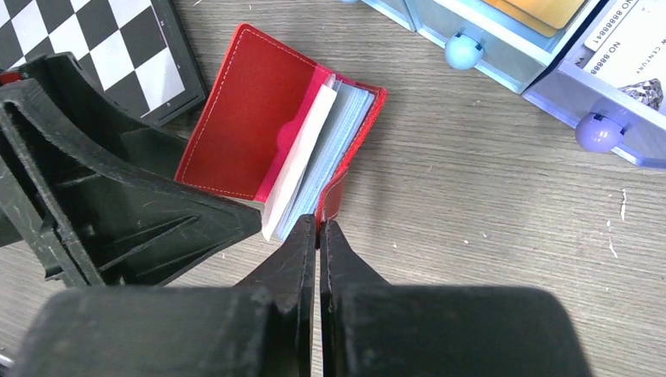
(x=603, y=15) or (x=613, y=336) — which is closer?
(x=603, y=15)

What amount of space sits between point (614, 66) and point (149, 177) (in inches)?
9.19

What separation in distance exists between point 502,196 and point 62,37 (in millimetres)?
363

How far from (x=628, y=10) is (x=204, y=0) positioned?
0.270m

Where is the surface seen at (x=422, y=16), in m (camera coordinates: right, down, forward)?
(0.048, -0.093, 0.198)

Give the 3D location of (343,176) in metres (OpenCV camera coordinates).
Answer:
(0.005, -0.006, 0.184)

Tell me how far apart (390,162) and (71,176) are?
17.5 centimetres

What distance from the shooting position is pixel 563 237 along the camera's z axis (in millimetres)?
216

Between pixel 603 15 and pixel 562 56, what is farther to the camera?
pixel 603 15

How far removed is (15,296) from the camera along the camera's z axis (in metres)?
0.378

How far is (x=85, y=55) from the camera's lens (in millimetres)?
294

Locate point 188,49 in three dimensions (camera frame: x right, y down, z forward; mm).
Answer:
(-105, -101, 265)

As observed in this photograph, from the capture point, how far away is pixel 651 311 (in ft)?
0.675

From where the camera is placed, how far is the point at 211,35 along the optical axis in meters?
0.280

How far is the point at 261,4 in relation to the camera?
265 mm

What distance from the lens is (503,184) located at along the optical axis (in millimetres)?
224

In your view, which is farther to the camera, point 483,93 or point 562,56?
point 483,93

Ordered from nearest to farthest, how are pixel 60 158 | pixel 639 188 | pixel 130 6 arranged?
1. pixel 60 158
2. pixel 639 188
3. pixel 130 6

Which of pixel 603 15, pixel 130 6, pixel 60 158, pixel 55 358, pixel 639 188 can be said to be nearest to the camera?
pixel 55 358

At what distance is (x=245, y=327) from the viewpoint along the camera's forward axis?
0.033 meters

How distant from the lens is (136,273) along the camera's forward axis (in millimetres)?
173

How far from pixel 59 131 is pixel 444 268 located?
0.215 meters

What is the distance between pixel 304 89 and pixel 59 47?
229 mm
